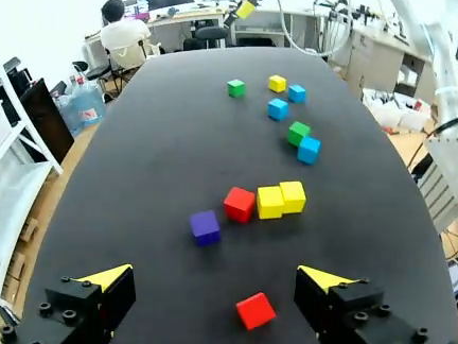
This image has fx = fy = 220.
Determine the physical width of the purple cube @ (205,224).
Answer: Around 1.2 inches.
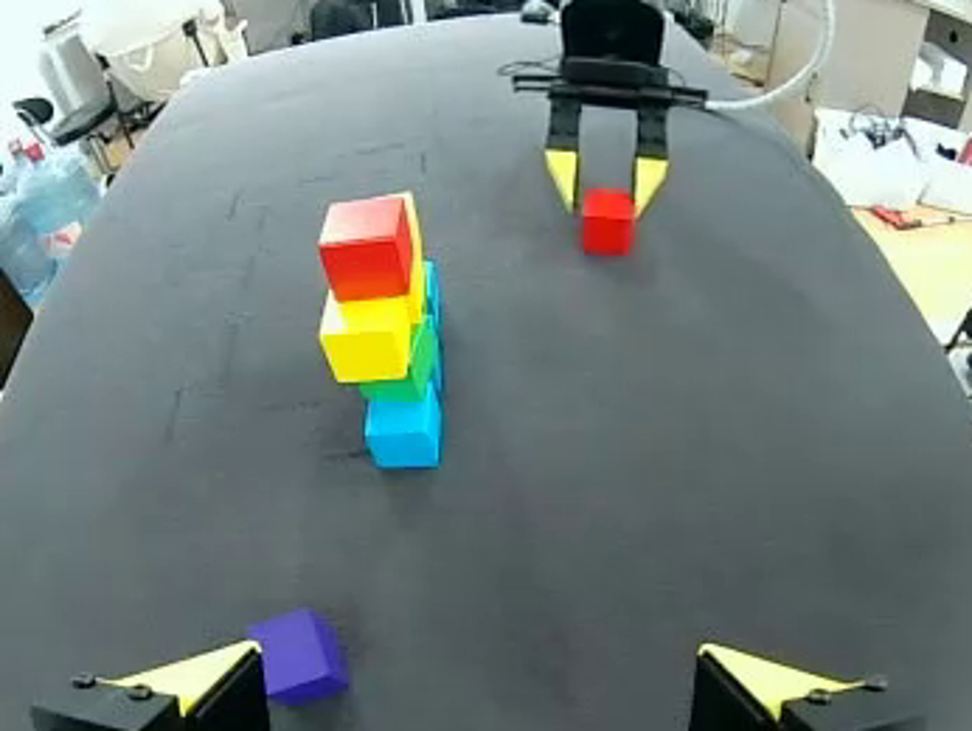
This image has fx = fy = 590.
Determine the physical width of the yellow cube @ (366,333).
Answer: Around 1.4 inches.
